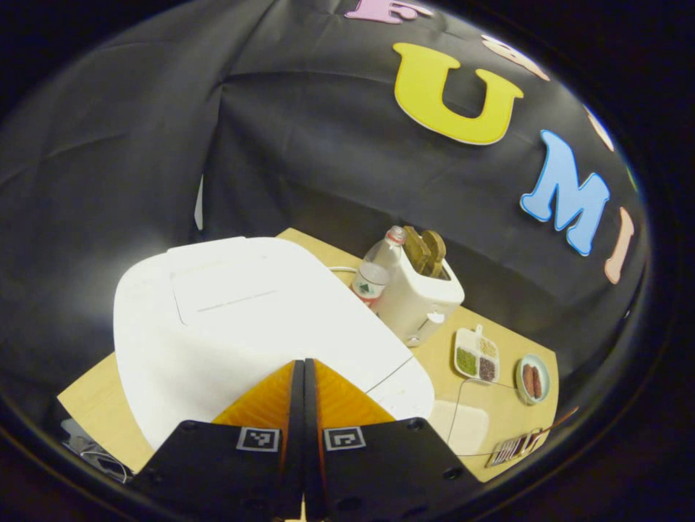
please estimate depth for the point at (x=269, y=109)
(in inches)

Around 20.2 inches.

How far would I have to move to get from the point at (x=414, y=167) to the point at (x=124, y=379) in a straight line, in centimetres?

Around 67.9 centimetres.

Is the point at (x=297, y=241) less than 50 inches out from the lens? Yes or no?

Yes.

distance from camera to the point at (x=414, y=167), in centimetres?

Around 54.1 centimetres.

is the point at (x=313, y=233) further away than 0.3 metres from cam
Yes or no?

Yes.

